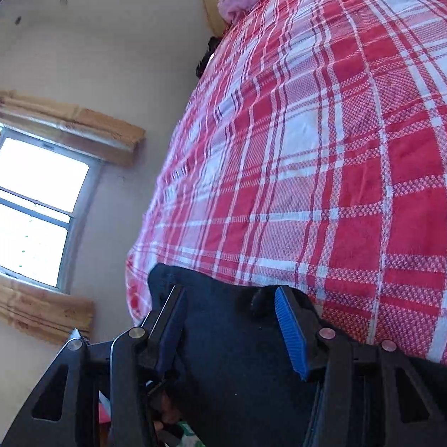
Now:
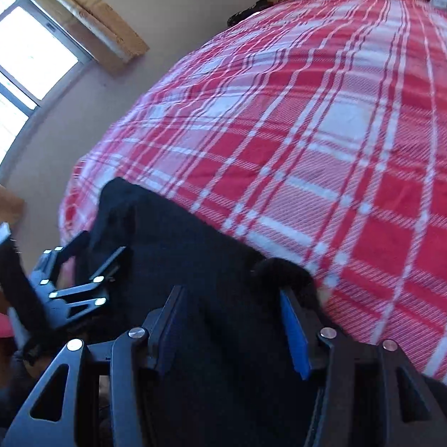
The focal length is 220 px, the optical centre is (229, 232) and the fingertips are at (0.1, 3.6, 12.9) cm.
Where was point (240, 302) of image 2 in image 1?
[248, 334]
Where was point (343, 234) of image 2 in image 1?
[320, 248]
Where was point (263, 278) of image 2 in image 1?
[260, 304]
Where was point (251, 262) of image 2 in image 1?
[250, 297]
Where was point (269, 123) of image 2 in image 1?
[246, 171]
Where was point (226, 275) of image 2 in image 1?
[236, 315]
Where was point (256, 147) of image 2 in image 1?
[243, 198]
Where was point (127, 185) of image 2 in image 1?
[165, 267]
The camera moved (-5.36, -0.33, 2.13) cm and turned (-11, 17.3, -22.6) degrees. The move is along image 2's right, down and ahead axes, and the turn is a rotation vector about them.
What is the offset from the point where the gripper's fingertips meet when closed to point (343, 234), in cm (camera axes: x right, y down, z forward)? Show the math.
Same point in image 1: (320, 248)
Lens distortion: significant, but it mostly cancels in the depth
With the camera's turn undone = (320, 248) rotated by (11, -17.3, 22.6) degrees = (246, 226)
Parallax in x = 246 - 343 = -97 px
Pixels from centre = 246 - 229 = 17 px
Depth = (focal length * move right - pixels from centre * move ahead) / parallax = (220 * (-5.36) - 17 * 2.13) / (-97) = (-1179.2 - 36.21) / (-97) = -1215.41 / (-97) = 12.5 cm
Right of the camera ≈ 7.1 cm
Down from the camera ≈ 0.1 cm
Offset = (right, down, depth) - fingertips = (7.1, 0.1, 12.5) - (0.1, 3.6, 12.9) = (7.0, -3.5, -0.4) cm
Between the fingers? no
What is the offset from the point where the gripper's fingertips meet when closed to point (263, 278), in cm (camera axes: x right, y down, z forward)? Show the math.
Same point in image 1: (260, 304)
Lens distortion: small
With the camera's turn undone = (260, 304) rotated by (11, -17.3, 22.6) degrees = (173, 254)
Parallax in x = 173 - 263 = -90 px
Pixels from centre = 173 - 229 = -56 px
Depth = (focal length * move right - pixels from centre * move ahead) / parallax = (220 * (-5.36) - (-56) * 2.13) / (-90) = (-1179.2 - (-119.28)) / (-90) = -1059.92 / (-90) = 11.8 cm
Right of the camera = (x - centre x) * depth / focal length = (263 - 229) * 11.8 / 220 = 1.8 cm
Down from the camera = (y - centre y) * depth / focal length = (278 - 232) * 11.8 / 220 = 2.5 cm
Offset = (right, down, depth) - fingertips = (1.8, 2.5, 11.8) - (0.1, 3.6, 12.9) = (1.7, -1.1, -1.1) cm
Between the fingers? maybe
